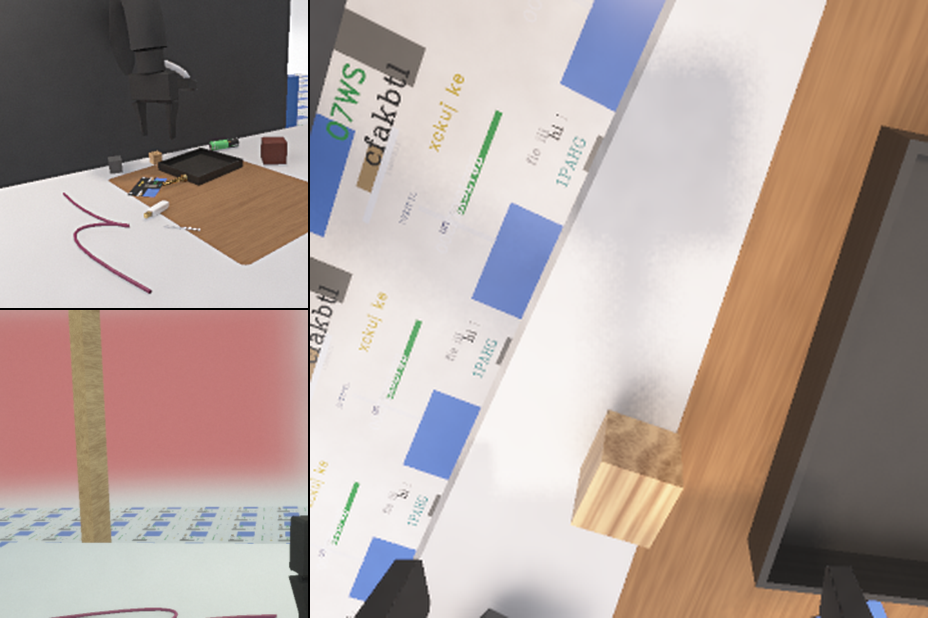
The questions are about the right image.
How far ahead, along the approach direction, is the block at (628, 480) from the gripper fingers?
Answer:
3.4 centimeters ahead.
